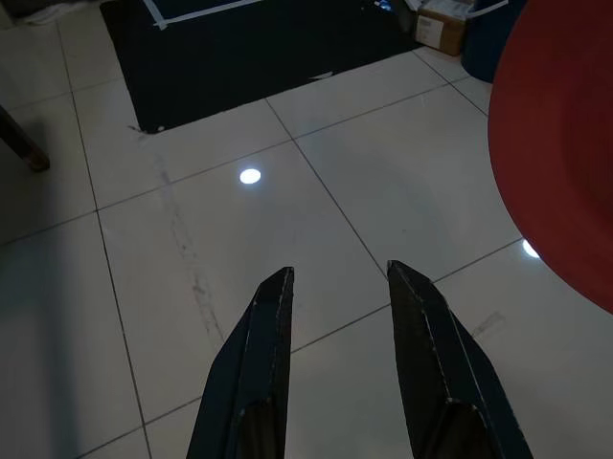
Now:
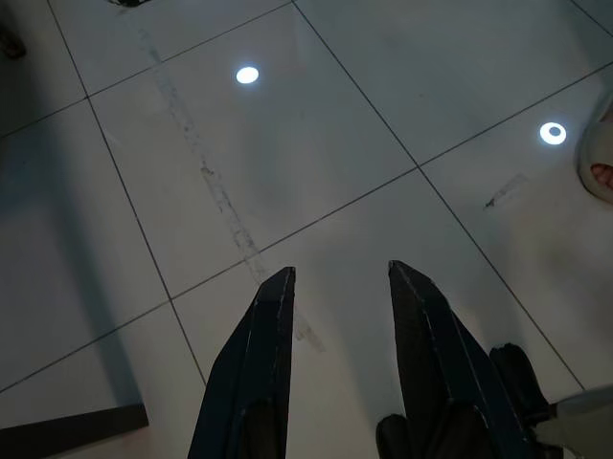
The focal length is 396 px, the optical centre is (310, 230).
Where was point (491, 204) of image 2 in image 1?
hidden
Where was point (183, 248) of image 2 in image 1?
[164, 368]
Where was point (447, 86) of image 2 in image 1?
[428, 223]
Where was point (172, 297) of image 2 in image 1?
[146, 422]
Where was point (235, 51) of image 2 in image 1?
[237, 178]
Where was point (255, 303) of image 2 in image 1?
on the gripper
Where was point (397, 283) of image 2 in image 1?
on the gripper
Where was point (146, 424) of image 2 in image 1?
out of view
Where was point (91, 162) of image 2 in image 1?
[88, 272]
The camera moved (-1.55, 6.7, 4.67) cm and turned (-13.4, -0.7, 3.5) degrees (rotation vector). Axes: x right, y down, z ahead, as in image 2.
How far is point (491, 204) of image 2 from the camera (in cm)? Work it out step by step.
Match in image 1: hidden, so can't triangulate
Depth by eye: about 78.7 cm
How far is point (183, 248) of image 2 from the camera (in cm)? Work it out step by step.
Match in image 1: (164, 368)
Lens distortion: small
Without the rotation = (164, 368) rotated by (13.4, 0.7, -3.5) degrees = (182, 278)
Shift in y = 278 - 248 = 30 px
Pixels from centre = 278 - 230 = 48 px
Depth = (focal length * move down - pixels from centre * move ahead) / shift = (396 * 6.7 - 48 * 4.67) / 30 = (2653.2 - 224.16) / 30 = 2429.04 / 30 = 81.0 cm
